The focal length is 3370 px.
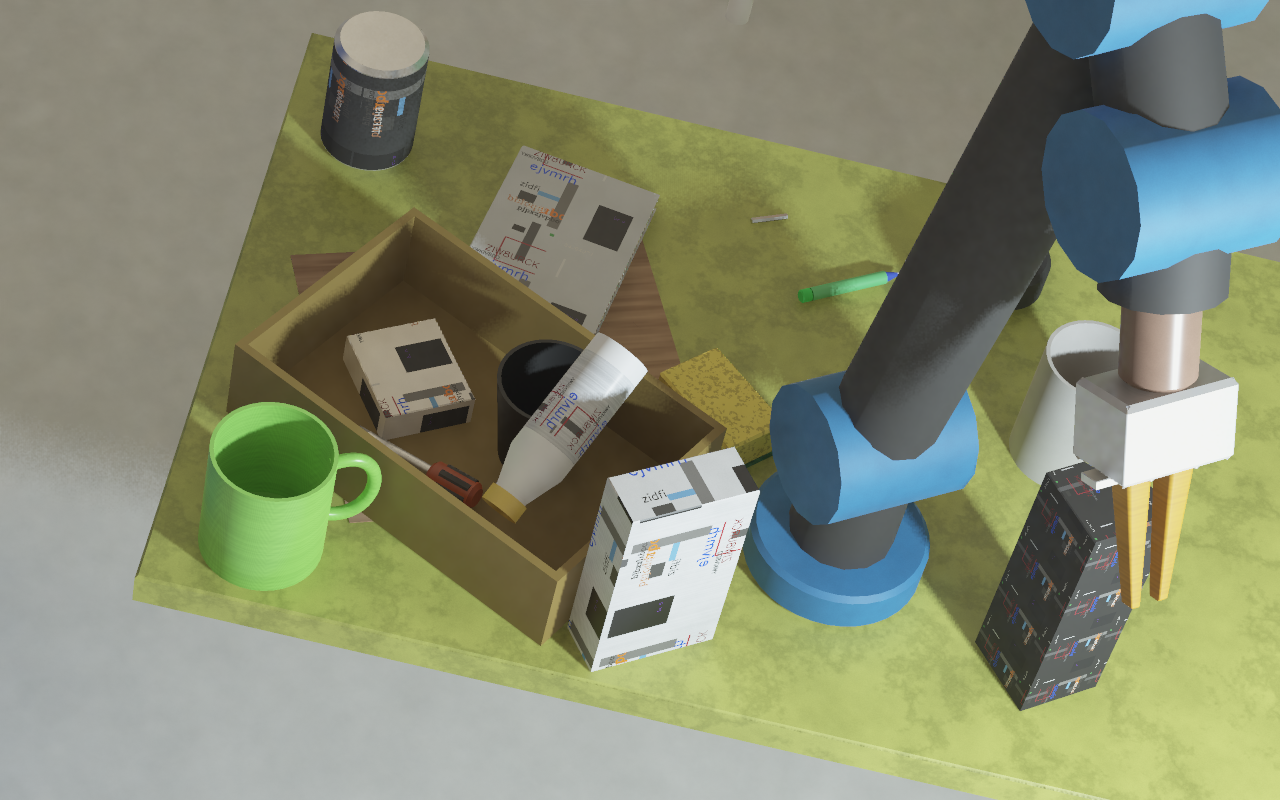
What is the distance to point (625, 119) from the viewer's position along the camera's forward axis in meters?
2.754

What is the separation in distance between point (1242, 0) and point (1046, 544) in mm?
524

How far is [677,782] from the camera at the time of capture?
10.714ft

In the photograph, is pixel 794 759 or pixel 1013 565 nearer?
pixel 1013 565

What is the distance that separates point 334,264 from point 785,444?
416 millimetres

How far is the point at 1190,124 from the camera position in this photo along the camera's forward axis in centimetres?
193.7

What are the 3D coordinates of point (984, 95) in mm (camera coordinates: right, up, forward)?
(407, 360, 3989)

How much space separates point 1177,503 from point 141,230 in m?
1.778

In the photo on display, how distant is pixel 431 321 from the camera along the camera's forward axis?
2.530m

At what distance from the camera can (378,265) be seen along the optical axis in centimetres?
253.4

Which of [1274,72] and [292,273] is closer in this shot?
[292,273]

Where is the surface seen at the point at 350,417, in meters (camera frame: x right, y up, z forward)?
(-0.214, -0.013, 2.491)

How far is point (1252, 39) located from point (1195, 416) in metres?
2.200

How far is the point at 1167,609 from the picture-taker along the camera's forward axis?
2516 millimetres

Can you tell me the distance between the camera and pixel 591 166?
8.898 feet

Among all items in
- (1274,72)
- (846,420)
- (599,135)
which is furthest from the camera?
(1274,72)

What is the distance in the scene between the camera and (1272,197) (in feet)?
6.421
